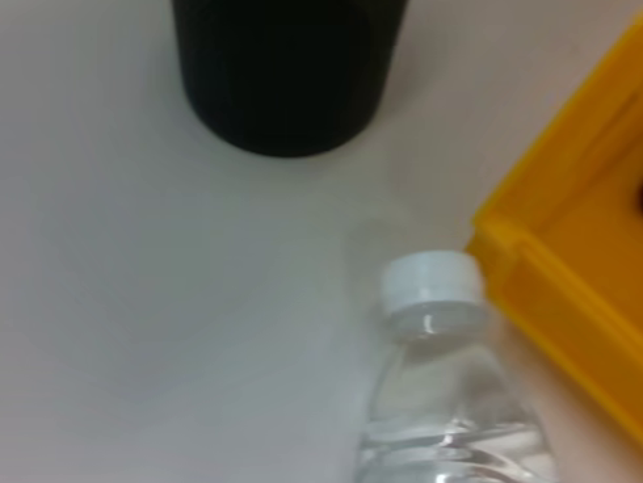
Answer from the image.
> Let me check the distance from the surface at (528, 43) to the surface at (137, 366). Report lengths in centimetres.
About 20.1 cm.
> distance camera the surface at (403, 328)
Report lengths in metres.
0.239 m, roughly.
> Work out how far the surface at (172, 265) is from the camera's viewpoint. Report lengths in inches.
Approximately 10.9 in.
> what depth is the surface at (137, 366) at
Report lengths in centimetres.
Around 26.1 cm.
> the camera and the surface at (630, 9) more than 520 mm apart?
no
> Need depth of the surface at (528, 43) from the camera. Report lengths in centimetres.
It's 32.8 cm away.
